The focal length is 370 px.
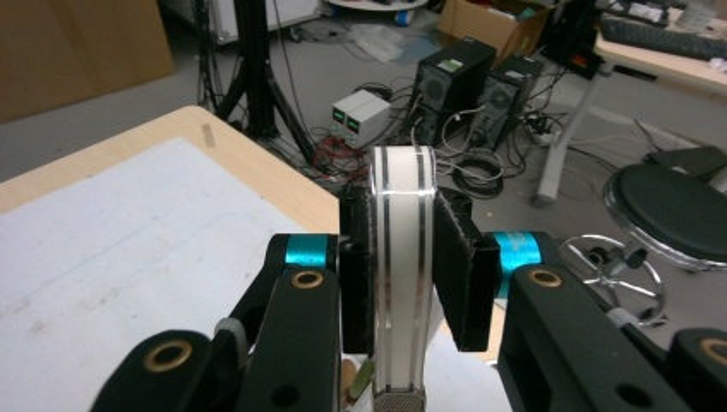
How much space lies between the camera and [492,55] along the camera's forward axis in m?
1.61

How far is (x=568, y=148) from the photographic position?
5.838ft

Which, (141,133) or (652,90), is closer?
(141,133)

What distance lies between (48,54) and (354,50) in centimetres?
150.3

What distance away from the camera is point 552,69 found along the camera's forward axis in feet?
7.62

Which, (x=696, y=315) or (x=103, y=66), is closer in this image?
(x=696, y=315)

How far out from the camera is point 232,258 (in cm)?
43.5

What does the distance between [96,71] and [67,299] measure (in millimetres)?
1740

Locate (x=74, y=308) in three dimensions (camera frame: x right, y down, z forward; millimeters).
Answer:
(-293, 104, 376)

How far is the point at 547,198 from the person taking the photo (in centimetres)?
142.9

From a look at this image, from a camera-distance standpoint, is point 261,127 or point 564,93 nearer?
point 261,127

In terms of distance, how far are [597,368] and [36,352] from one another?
460 millimetres

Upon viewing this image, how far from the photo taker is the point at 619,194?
885 mm

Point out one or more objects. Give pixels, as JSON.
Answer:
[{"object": "white upright post", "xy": [402, 284]}]

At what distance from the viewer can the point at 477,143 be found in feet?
5.61

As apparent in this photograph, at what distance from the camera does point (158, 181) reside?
509mm

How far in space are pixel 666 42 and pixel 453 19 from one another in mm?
1541

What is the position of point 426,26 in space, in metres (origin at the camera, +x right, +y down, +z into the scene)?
(0.454, -1.287, 2.675)
